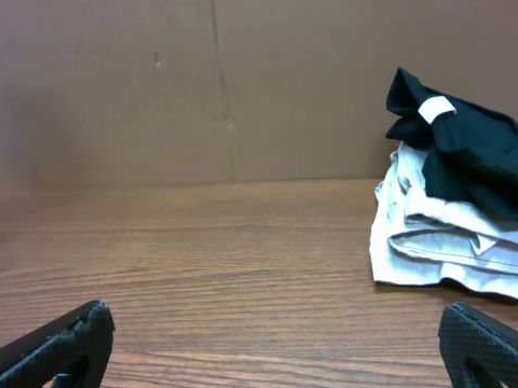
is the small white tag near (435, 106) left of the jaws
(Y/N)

N

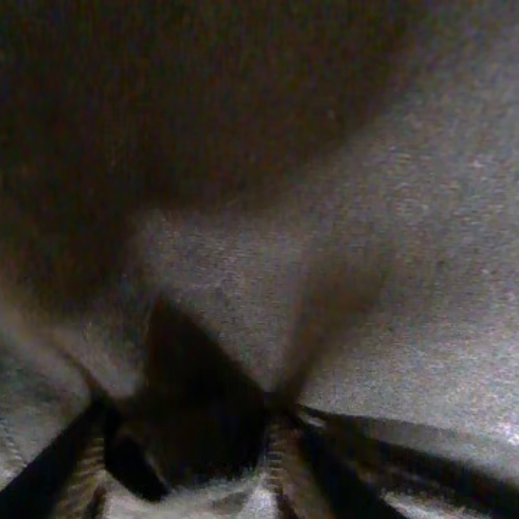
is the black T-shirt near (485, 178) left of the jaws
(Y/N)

N

